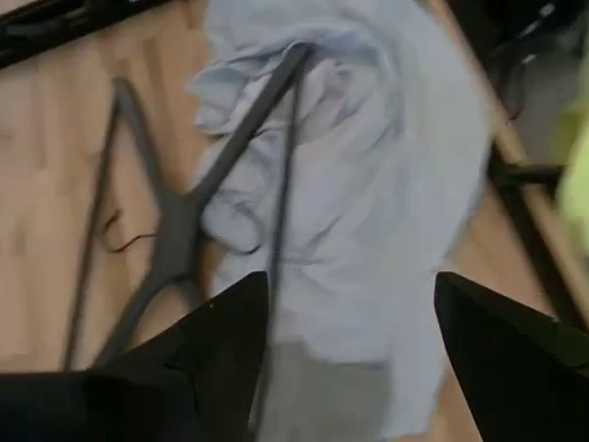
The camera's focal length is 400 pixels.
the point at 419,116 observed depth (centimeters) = 40
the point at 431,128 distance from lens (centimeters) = 40
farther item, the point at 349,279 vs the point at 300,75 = point at 300,75
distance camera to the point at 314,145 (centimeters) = 42
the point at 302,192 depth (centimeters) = 41
